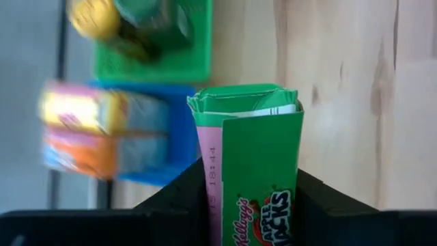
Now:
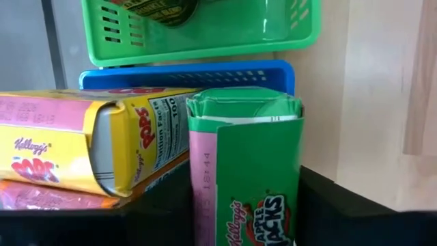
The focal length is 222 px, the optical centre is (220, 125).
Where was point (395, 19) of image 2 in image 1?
[264, 69]
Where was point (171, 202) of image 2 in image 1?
on the gripper
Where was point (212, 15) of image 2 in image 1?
[169, 59]
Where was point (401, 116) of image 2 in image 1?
hidden
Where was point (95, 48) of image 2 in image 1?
[97, 70]
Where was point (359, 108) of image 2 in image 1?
hidden
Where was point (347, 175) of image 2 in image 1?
hidden
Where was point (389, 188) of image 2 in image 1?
hidden
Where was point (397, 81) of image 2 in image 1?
hidden
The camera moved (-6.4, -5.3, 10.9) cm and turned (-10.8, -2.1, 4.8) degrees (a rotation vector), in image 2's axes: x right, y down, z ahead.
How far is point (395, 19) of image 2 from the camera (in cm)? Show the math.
Same point in image 1: (264, 69)
Lens distortion: small
Without the rotation = (264, 69) rotated by (10.8, 2.1, -4.8) degrees = (269, 17)
Shift in x = 269 - 395 = -126 px
Pixels from centre = 269 - 220 = 49 px
Depth = (focal length * move right - pixels from centre * move ahead) / shift = (222 * (-6.4) - 49 * 10.9) / (-126) = (-1420.8 - 534.1) / (-126) = -1954.9 / (-126) = 15.5 cm
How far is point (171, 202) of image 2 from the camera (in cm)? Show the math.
Same point in image 1: it moves with the camera, so can't triangulate
Depth ~ 6.2 cm
